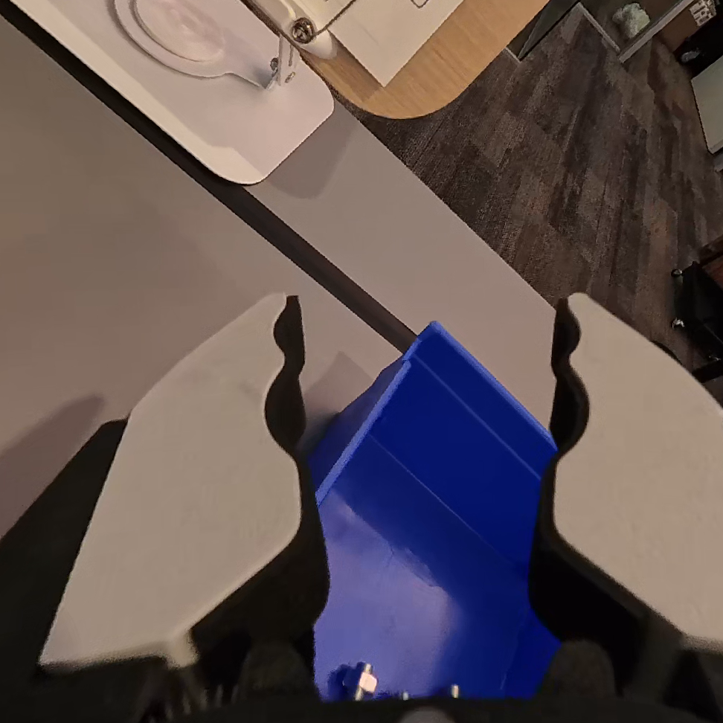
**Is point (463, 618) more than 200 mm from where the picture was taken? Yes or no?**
yes

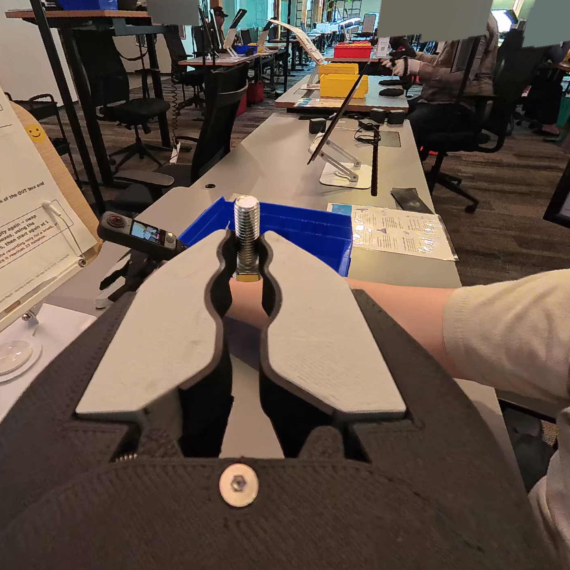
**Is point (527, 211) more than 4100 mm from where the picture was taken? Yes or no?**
no

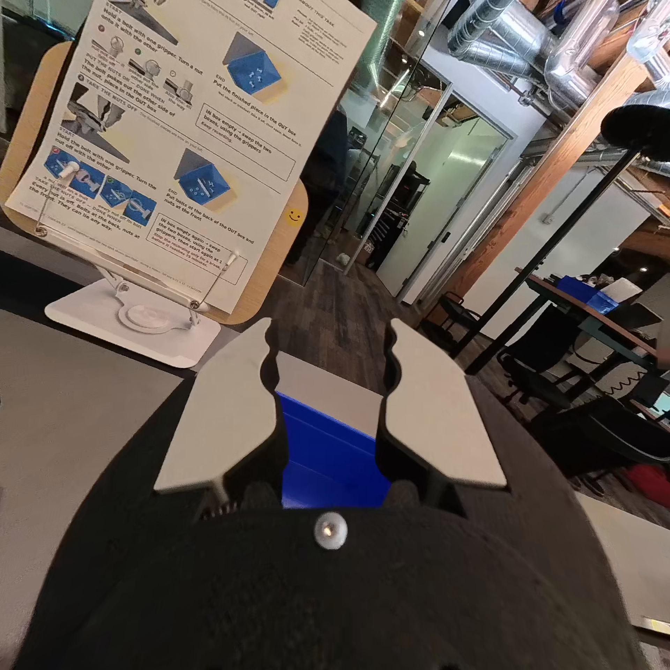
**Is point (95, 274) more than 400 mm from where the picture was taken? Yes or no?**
yes

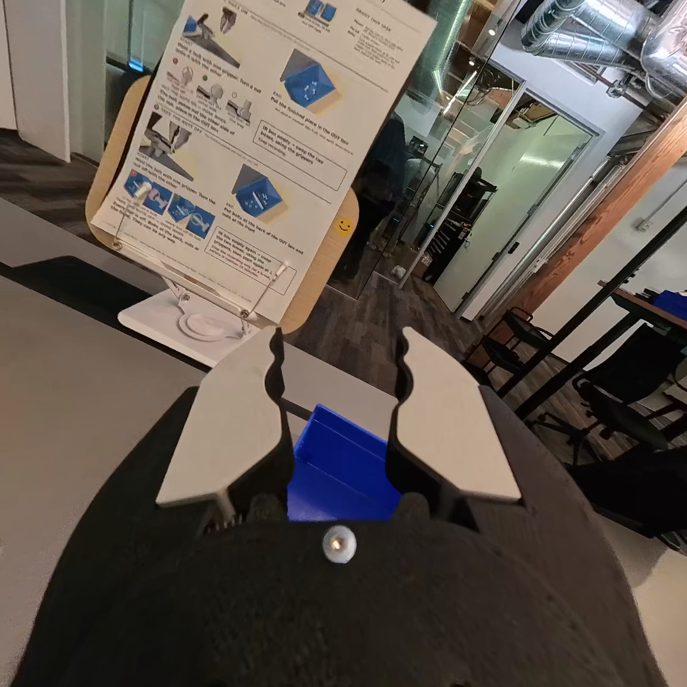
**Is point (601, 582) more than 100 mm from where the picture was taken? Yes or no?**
no

